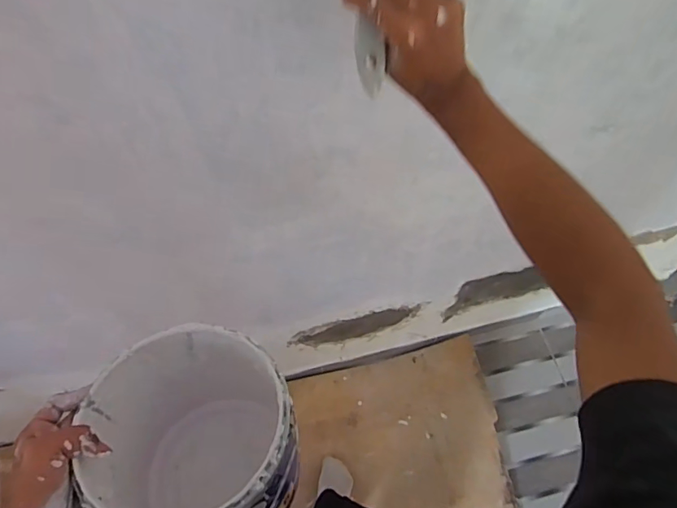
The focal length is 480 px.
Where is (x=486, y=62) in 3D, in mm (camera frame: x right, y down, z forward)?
(191, -246, 633)

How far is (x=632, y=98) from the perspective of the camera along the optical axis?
30.81 inches

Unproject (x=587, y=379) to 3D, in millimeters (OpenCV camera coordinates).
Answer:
(188, 95, 352)

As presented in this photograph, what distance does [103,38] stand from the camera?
0.505 meters

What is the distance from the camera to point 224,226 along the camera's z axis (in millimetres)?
832

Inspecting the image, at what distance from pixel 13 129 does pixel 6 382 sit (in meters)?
0.838

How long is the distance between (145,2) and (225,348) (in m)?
0.341

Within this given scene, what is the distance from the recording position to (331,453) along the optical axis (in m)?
1.612

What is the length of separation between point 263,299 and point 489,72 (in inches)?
25.34

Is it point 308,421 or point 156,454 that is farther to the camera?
point 308,421

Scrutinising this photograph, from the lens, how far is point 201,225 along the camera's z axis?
817mm

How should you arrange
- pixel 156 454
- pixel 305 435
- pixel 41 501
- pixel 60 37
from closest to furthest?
1. pixel 41 501
2. pixel 60 37
3. pixel 156 454
4. pixel 305 435

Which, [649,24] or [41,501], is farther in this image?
[649,24]

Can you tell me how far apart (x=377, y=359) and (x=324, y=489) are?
0.473 m

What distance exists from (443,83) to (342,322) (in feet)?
3.229

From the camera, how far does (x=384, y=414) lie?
1.678m

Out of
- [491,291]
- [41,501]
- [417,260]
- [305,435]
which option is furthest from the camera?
[305,435]

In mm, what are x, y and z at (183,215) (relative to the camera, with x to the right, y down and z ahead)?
(-245, -60, 780)

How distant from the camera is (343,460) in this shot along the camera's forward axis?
1608 millimetres

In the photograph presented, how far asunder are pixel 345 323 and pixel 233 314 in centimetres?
42.2

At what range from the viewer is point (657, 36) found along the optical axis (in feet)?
2.223

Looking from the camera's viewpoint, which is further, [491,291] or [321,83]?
[491,291]

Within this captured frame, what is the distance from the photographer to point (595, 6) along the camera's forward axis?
609 mm
